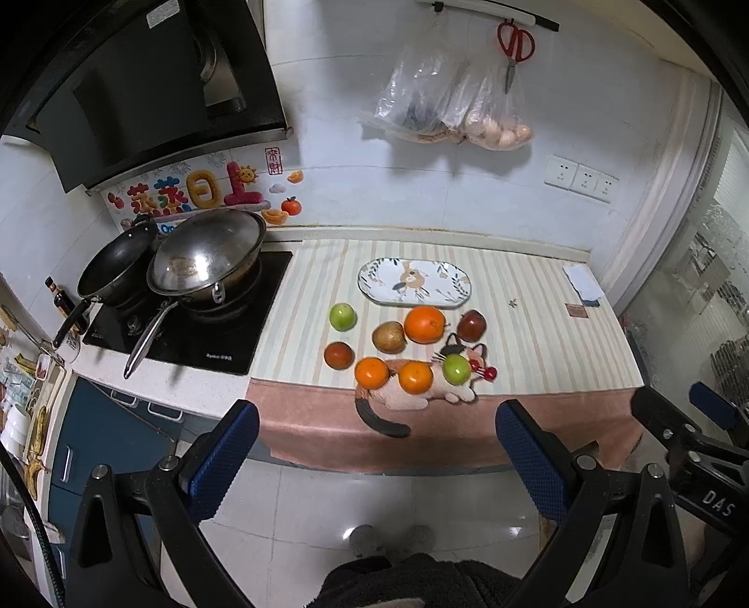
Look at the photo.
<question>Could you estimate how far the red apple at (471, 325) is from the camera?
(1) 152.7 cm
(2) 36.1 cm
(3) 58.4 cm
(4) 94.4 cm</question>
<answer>(3)</answer>
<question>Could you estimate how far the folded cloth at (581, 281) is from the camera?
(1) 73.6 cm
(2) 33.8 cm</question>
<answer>(1)</answer>
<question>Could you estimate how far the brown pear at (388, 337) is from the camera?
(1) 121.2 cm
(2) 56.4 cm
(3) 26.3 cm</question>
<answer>(2)</answer>
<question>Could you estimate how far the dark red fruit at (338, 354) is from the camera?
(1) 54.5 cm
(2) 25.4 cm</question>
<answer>(1)</answer>
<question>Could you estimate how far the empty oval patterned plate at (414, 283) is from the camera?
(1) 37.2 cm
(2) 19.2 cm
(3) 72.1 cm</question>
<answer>(3)</answer>
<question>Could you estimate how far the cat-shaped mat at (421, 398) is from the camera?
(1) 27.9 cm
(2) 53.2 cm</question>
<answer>(2)</answer>
